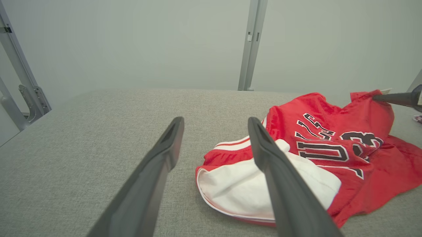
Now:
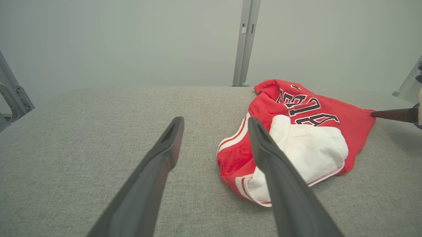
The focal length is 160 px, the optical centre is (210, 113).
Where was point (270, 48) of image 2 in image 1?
[274, 54]
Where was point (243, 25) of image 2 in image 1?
[249, 33]
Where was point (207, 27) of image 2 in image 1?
[215, 34]
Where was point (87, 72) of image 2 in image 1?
[101, 75]
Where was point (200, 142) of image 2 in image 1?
[208, 137]
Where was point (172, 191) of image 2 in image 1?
[184, 177]
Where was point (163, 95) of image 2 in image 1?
[173, 97]
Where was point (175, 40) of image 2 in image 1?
[184, 47]
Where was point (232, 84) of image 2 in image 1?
[238, 88]
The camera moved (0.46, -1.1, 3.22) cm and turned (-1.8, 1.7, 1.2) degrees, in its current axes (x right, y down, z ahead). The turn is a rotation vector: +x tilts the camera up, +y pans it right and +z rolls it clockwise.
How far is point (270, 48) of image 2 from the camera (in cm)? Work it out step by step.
Match in image 1: (274, 54)
Lens distortion: small
With the camera's turn undone = (274, 54) rotated by (1.8, -1.7, -1.2) degrees = (268, 48)
Shift in x = 268 − 270 = -2 px, too small to triangulate
Depth by eye ≈ 71.7 cm
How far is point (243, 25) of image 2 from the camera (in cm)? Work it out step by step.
Match in image 1: (249, 33)
Lens distortion: small
With the camera's turn undone = (249, 33) rotated by (1.8, -1.7, -1.2) degrees = (243, 26)
Shift in y = 26 − 25 = 1 px, too small to triangulate
Depth by eye ≈ 65.2 cm
